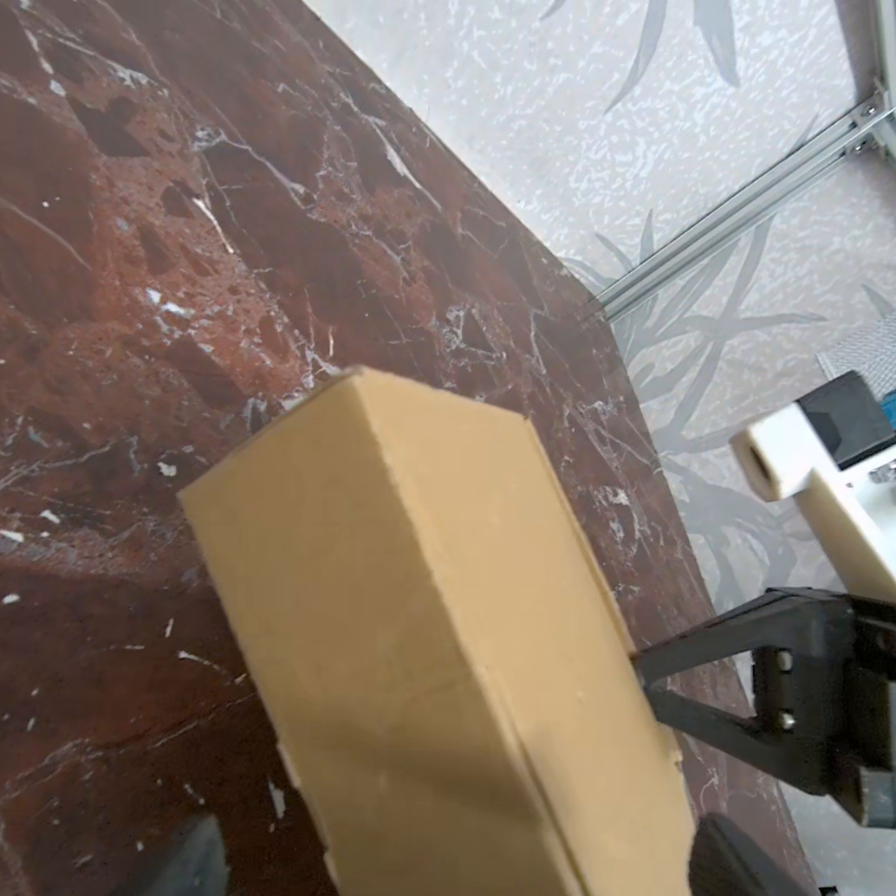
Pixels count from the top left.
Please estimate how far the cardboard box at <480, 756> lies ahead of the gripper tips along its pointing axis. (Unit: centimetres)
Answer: 1.6 centimetres
